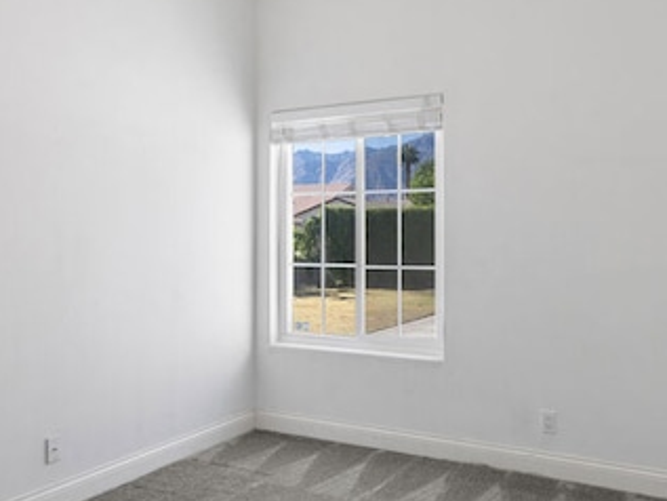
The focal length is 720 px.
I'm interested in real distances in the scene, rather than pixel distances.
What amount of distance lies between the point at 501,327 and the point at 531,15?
5.39ft

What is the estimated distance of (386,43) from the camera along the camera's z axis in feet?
13.6

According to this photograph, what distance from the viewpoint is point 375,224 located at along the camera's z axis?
4.40 metres

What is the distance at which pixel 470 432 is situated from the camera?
12.8 ft

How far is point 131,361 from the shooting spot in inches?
147

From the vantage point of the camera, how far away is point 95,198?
3539mm

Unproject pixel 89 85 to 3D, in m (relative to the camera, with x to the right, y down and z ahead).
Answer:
(-1.18, -0.80, 3.50)

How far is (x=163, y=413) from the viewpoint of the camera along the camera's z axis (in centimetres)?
392

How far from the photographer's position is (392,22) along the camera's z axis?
4.12 m

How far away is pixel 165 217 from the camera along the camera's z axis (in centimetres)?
395

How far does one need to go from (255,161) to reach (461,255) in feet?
5.03

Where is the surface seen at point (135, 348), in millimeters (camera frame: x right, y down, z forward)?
(-1028, 509, 3754)

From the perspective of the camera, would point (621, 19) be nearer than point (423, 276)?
Yes

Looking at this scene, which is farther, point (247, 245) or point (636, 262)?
point (247, 245)

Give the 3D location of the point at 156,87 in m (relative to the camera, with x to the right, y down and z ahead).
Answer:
(-0.95, -0.88, 3.90)

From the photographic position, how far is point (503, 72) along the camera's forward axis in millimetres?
3792

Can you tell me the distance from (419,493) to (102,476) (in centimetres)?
156

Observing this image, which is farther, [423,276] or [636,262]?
[423,276]

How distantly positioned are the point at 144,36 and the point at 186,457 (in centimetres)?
231

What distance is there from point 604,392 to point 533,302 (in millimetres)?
566

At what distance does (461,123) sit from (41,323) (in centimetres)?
236
